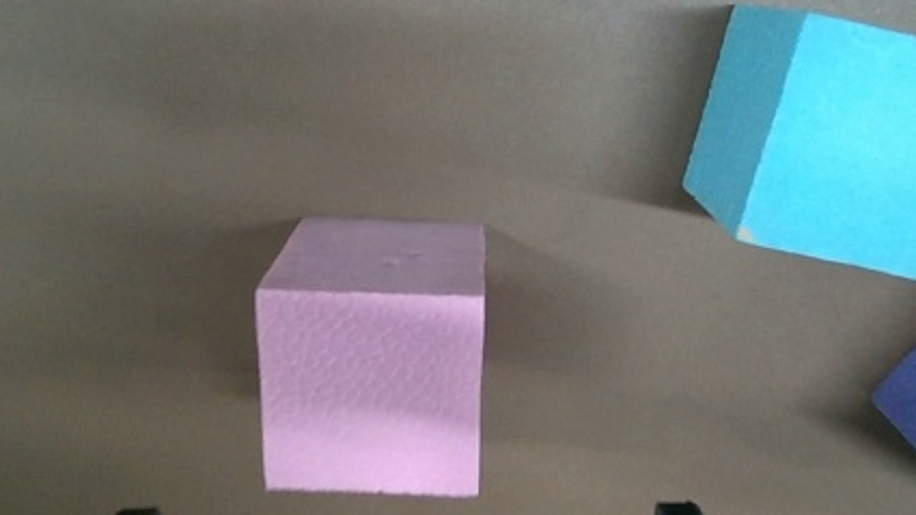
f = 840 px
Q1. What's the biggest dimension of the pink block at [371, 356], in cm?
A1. 8.1 cm

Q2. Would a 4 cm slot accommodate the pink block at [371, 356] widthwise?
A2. No

